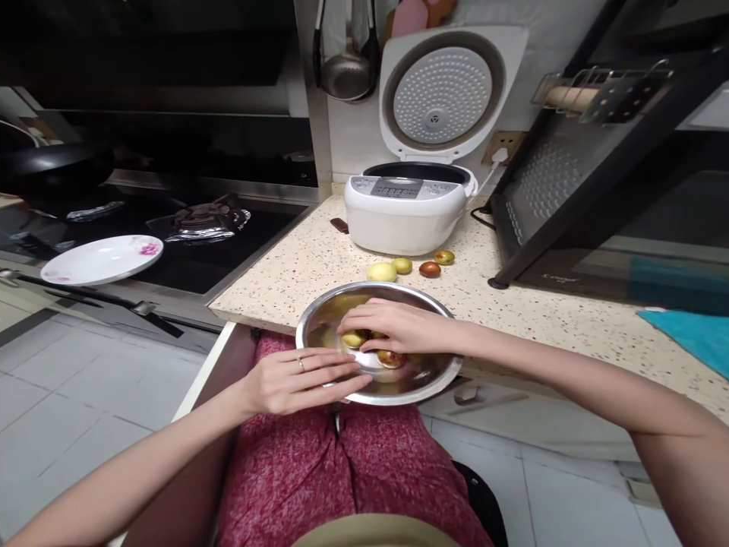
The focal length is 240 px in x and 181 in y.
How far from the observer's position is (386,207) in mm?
375

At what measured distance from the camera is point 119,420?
3.018ft

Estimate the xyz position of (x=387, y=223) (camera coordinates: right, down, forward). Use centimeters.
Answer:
(3.7, -11.5, 41.3)

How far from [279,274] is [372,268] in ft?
0.600

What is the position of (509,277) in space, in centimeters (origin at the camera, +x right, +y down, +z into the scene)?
(24.6, 0.9, 42.5)

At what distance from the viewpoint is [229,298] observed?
15.72 inches

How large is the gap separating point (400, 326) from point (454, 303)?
0.612ft

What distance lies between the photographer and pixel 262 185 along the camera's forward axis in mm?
825

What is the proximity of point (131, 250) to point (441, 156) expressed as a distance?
2.410ft

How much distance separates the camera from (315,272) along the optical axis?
1.496ft

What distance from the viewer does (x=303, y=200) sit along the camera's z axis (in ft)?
2.752

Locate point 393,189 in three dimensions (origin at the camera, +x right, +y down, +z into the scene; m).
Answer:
(0.044, -0.179, 0.383)

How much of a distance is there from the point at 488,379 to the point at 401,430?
0.693 ft

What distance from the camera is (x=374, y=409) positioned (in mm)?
435

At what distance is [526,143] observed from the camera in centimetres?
53.6

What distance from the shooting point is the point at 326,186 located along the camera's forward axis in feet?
2.240

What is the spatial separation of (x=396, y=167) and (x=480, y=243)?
28.8 centimetres

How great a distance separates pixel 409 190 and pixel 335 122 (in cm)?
43.3
